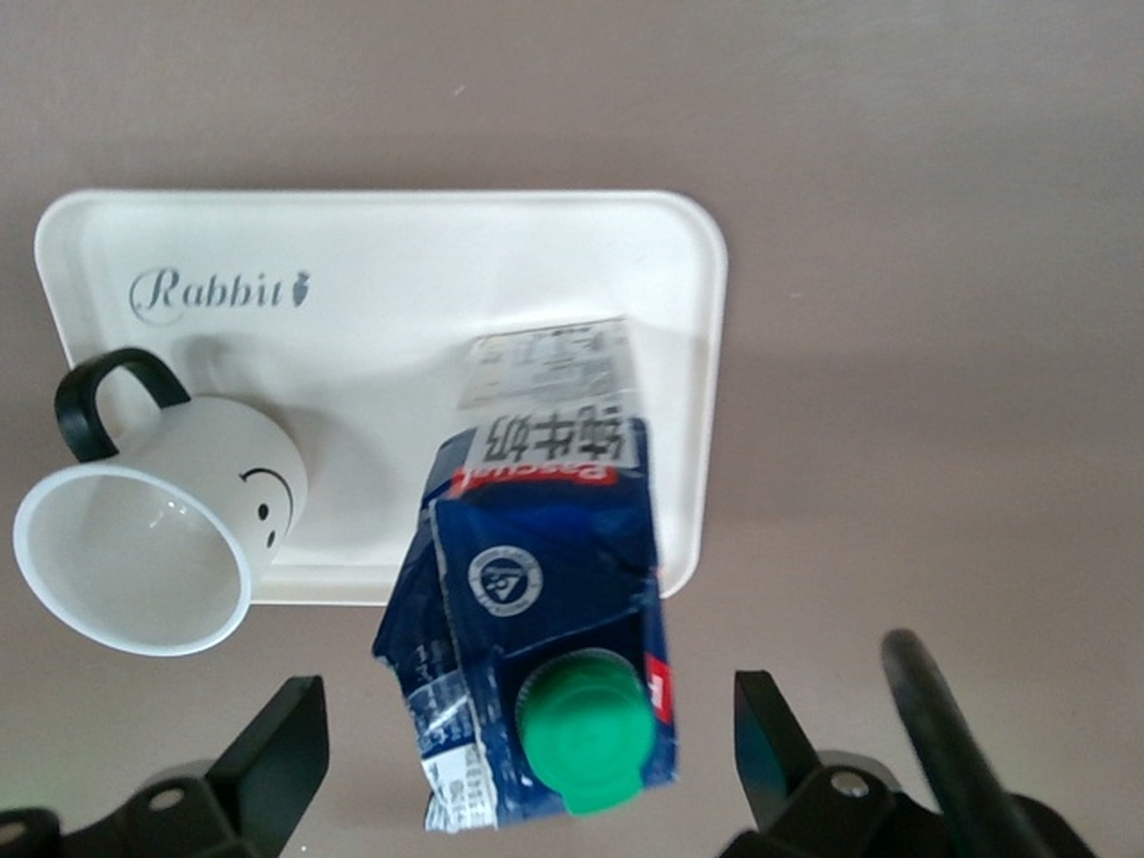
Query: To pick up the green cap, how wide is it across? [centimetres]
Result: 3.0 cm.
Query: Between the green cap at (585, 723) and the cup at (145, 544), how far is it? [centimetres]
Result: 25.4 cm.
